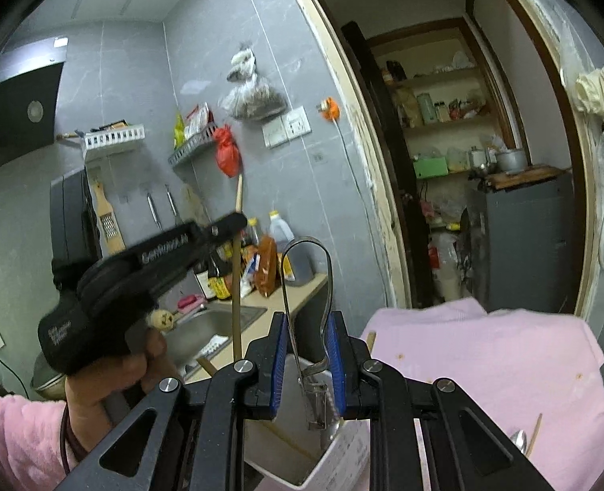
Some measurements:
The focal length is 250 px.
point column 500, row 318 distance to camera: 32.6 centimetres
sensor-to-point column 387, row 66 distance: 145.8 centimetres
camera range to point column 349, row 71: 58.4 centimetres
point column 365, row 58 or point column 125, row 333 in front: Point column 125, row 333
point column 387, row 178 depth (from camera): 67.1 centimetres
point column 409, row 120 ↔ point column 387, row 178 distance: 129.7 centimetres
